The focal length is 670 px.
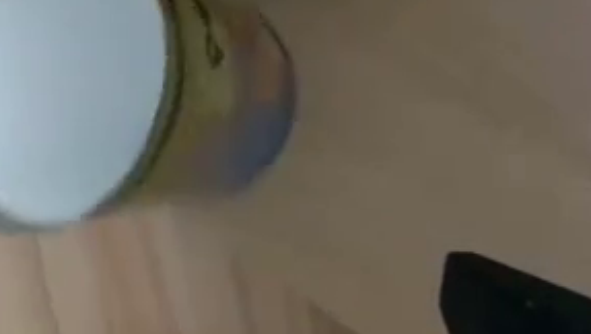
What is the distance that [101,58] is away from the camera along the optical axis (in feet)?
0.409

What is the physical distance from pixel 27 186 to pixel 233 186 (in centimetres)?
8.2

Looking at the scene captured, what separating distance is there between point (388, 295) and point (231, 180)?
5.8cm

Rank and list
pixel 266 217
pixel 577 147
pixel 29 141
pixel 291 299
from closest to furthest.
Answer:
pixel 29 141 < pixel 577 147 < pixel 266 217 < pixel 291 299

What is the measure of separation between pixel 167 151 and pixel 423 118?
0.094 meters

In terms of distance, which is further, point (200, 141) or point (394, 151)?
point (394, 151)

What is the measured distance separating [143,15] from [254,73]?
2.00 inches

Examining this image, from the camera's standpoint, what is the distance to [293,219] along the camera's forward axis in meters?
0.213

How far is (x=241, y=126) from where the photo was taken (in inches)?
6.59

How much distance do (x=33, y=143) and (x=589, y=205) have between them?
14.6 centimetres

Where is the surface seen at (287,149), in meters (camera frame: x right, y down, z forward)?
(-0.003, -0.005, 0.213)

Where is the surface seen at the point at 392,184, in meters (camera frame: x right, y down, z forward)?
(0.027, 0.005, 0.206)

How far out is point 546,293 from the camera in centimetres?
9.6

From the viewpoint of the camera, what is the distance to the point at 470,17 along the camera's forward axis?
0.655 ft

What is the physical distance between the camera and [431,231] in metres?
0.204

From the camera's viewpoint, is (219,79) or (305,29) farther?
(305,29)

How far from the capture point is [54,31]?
12.7 cm

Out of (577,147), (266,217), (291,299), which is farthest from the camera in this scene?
(291,299)

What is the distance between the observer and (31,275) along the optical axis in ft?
0.950

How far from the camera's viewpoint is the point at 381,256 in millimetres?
207

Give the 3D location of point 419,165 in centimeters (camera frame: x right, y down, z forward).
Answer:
(3.5, 0.0, 20.4)

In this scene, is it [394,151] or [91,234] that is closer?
[394,151]

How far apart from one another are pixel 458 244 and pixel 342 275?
0.112ft
